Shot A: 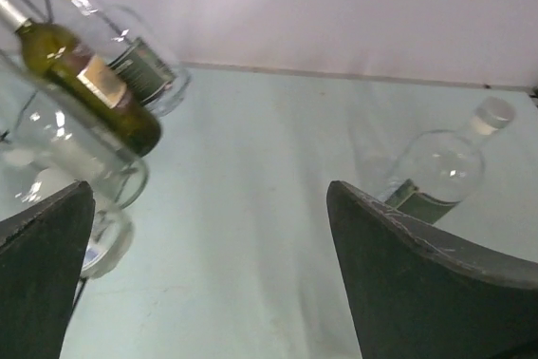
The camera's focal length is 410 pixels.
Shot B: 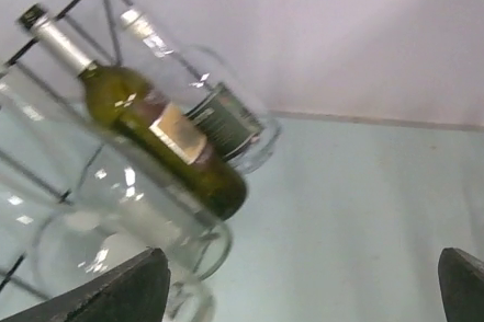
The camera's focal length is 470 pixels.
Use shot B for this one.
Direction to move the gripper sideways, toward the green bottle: left.
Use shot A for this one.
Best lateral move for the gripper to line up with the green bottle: left.
